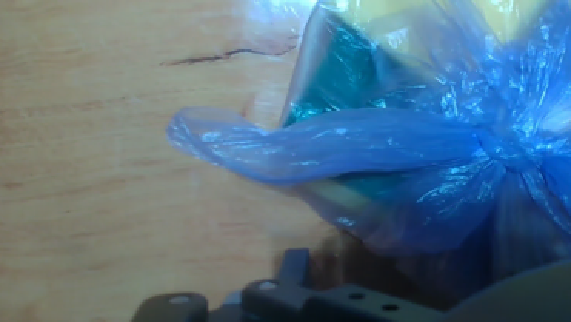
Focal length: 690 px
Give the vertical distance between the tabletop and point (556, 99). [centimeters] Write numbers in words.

Eleven centimetres.

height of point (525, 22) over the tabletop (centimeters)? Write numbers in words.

Ten centimetres.

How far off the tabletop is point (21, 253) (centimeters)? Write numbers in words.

Zero centimetres.

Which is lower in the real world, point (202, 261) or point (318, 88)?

Point (202, 261).

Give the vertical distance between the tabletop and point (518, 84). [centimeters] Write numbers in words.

Eleven centimetres.

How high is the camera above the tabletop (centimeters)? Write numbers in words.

Forty-three centimetres.

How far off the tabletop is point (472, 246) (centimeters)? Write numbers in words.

Nine centimetres.

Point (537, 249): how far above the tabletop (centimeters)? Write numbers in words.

Eleven centimetres.

